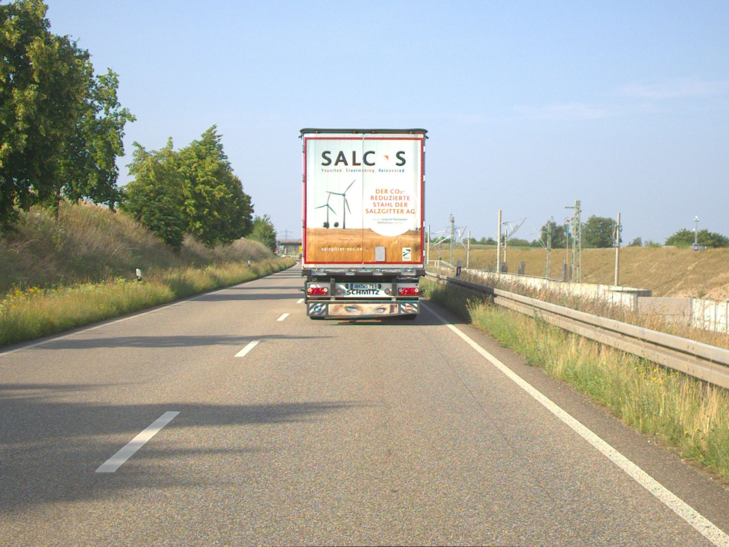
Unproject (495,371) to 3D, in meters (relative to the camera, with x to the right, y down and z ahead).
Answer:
(1.71, 1.26, 20.32)

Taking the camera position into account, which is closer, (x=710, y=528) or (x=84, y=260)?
(x=710, y=528)

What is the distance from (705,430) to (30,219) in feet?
130

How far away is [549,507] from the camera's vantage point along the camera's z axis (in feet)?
31.4

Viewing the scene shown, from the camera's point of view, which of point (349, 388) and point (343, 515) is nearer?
point (343, 515)

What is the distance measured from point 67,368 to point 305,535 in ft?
41.0

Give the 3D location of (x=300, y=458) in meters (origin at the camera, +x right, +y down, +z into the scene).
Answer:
(-0.49, 1.38, 11.78)

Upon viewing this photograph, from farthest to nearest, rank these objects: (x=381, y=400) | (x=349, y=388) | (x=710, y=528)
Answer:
(x=349, y=388) > (x=381, y=400) > (x=710, y=528)

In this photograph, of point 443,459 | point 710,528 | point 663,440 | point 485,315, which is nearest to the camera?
point 710,528

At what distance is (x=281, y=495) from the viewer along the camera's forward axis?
9.98 metres

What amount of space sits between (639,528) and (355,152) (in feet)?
75.3

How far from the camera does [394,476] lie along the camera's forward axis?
10807mm

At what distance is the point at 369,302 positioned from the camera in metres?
37.7

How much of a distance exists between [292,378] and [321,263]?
1227 cm

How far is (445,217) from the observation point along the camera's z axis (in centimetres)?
3122

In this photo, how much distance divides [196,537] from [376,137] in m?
23.0

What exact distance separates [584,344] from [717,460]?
992 cm

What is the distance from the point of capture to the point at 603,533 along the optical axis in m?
8.64

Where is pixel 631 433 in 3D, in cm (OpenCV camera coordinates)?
(230, 137, 1341)

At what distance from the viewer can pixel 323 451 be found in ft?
39.6

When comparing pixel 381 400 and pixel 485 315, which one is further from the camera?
pixel 485 315

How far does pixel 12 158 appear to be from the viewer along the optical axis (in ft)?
152

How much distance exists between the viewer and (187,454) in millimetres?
11894
